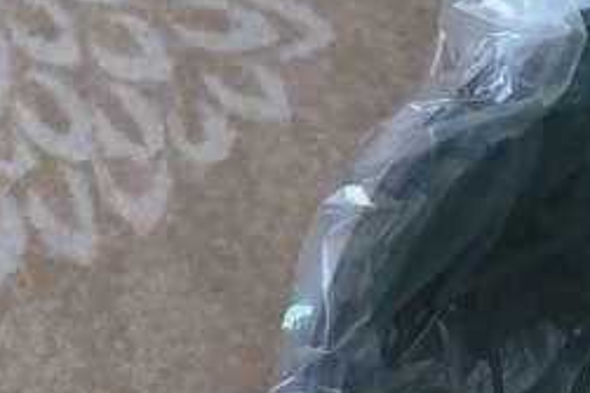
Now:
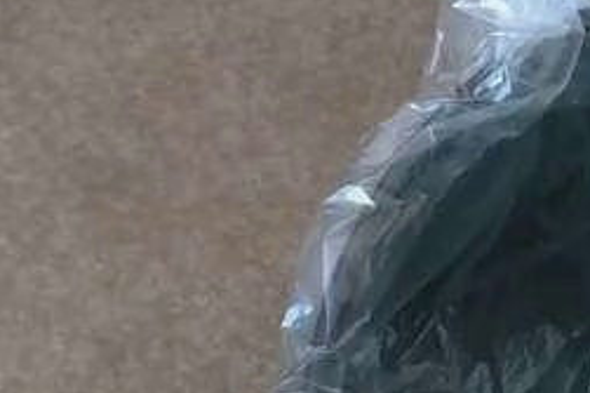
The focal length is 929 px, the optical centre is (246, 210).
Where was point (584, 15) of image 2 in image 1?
moved
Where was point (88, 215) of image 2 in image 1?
hidden
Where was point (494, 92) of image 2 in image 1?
moved
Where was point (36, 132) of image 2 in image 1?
out of view
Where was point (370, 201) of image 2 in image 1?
moved
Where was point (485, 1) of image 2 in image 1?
moved
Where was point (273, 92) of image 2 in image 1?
out of view
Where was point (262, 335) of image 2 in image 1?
out of view
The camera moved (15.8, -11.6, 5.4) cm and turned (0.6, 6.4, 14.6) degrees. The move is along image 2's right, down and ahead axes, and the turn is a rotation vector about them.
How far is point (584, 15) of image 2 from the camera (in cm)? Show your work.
In image 1: it moved, so can't triangulate
Depth by eye ~ 18.3 cm
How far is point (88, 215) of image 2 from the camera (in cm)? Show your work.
In image 1: hidden, so can't triangulate
Depth by eye ~ 51.8 cm
